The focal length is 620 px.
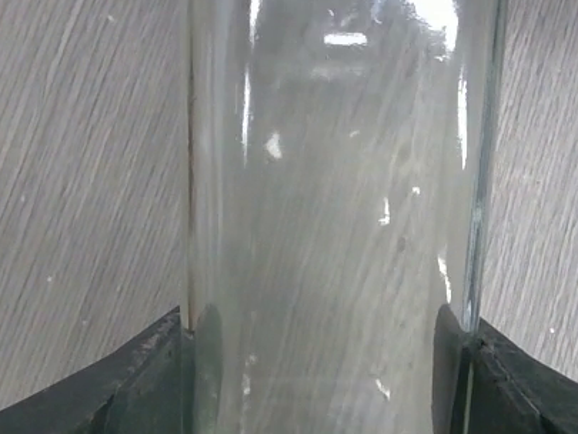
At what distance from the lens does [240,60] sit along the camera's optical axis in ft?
0.45

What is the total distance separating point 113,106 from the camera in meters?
0.25

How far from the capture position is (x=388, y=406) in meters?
0.13

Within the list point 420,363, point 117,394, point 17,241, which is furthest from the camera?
point 17,241

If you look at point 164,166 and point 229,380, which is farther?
point 164,166

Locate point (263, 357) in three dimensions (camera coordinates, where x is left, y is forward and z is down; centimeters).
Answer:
(0.5, 13.5, 3.1)

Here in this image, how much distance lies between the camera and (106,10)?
10.14 inches

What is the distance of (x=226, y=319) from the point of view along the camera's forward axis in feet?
0.45

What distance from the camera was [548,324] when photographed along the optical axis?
24.1 cm

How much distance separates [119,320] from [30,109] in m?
0.09

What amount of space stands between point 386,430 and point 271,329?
3.3cm

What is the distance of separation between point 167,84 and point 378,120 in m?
0.14

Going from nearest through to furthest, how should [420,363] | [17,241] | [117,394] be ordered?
[117,394], [420,363], [17,241]

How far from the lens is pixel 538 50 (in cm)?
26.0

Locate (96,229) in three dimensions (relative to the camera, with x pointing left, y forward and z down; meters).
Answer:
(0.074, 0.243, 0.005)

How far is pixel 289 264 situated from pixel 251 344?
19 mm

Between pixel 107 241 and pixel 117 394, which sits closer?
pixel 117 394

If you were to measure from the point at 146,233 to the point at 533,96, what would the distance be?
16.9cm

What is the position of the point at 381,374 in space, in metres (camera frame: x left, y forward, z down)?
(-0.020, 0.132, 0.034)

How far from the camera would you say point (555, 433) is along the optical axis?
6.9 centimetres

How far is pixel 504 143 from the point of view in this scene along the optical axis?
0.25m

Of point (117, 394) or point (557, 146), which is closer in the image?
point (117, 394)

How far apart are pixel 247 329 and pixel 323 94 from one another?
0.05 metres
